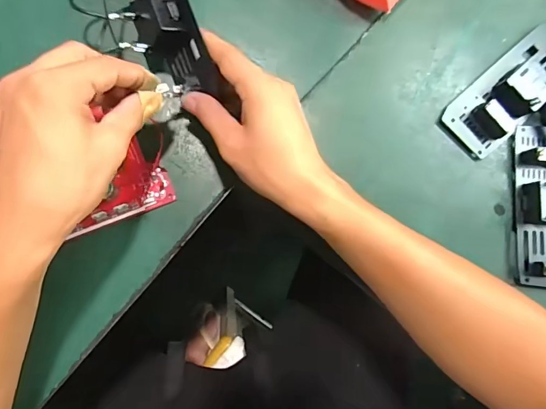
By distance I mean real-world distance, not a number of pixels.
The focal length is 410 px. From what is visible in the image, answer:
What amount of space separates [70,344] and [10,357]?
0.242 ft

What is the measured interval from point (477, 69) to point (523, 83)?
1.65 inches

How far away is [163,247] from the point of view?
337 mm

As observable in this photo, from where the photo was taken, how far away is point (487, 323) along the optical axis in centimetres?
28.3

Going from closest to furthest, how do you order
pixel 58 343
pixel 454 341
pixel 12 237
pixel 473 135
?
pixel 12 237 → pixel 454 341 → pixel 58 343 → pixel 473 135

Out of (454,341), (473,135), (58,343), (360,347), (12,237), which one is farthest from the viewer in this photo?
(360,347)

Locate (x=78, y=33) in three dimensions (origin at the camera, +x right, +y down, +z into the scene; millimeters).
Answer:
(-161, -142, 340)

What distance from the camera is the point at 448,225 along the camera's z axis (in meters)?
0.36

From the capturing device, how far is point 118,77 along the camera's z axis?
256mm

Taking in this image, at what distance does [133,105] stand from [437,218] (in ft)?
0.87

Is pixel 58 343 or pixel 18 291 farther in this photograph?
pixel 58 343

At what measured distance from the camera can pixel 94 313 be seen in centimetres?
32.6

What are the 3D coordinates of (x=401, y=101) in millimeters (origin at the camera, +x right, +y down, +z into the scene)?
(114, -91, 361)

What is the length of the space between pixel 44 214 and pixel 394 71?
0.30 metres

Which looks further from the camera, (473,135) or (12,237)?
(473,135)

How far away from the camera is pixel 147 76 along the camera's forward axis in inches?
10.80

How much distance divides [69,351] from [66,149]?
18.3 centimetres

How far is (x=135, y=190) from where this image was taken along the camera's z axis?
33.2 cm

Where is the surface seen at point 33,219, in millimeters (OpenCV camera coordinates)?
(-128, 8, 220)

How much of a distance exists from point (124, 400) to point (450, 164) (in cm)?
45.0

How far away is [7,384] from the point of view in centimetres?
25.8

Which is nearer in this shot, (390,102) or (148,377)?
(390,102)

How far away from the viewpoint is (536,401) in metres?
0.27
